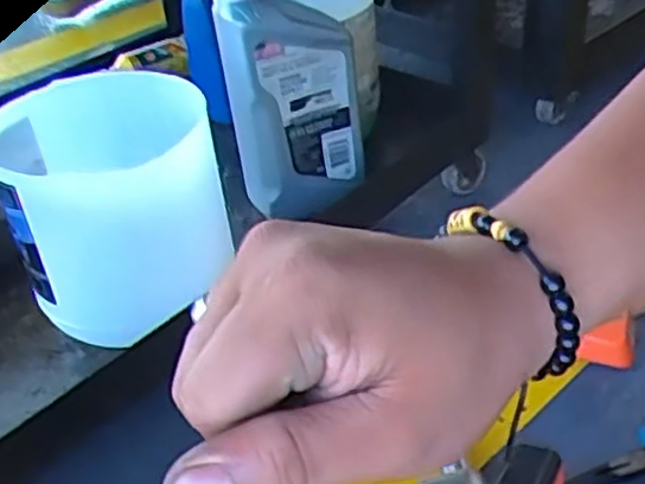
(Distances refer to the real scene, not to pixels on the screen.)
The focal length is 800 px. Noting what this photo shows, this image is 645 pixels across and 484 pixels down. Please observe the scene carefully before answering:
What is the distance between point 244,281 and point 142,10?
4.245 feet

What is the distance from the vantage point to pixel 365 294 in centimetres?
21.4

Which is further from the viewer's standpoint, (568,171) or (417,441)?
(568,171)

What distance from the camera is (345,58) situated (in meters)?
0.685

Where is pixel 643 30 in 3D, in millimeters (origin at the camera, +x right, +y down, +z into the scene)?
(401, -264, 987)

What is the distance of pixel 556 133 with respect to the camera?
3.253 feet

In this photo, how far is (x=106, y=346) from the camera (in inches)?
23.93

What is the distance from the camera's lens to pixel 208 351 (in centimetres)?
21.5

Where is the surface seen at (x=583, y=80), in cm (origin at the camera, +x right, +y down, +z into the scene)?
(31.3, -19.4, 94.7)

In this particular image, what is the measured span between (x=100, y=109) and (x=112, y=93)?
22mm

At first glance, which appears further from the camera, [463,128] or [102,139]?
[463,128]

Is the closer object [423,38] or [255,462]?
[255,462]

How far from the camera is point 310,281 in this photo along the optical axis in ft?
0.696

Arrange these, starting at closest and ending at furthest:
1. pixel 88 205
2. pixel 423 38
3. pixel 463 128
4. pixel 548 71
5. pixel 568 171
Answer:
pixel 568 171, pixel 88 205, pixel 463 128, pixel 548 71, pixel 423 38

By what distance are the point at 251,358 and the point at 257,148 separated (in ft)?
1.610

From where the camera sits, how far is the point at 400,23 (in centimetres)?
103.0

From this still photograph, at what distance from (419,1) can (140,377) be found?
695mm

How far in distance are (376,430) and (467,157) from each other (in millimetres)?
671

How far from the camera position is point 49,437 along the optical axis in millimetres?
532

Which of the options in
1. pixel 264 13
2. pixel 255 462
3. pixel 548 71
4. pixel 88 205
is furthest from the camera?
pixel 548 71

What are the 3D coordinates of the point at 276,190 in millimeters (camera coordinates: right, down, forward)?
(-40, -46, 710)

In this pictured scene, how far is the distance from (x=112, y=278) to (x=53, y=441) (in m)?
0.122

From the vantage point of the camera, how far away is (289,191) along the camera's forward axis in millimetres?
716
